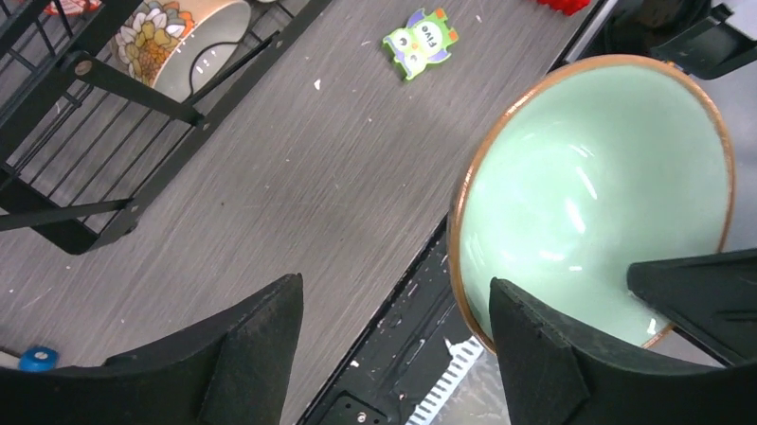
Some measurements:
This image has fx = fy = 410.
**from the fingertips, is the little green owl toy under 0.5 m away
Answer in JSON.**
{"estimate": true}

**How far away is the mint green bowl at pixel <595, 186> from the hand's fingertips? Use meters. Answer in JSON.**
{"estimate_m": 0.098}

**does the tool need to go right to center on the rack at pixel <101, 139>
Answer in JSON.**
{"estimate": false}

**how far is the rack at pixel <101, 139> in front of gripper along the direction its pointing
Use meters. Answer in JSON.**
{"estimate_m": 0.233}

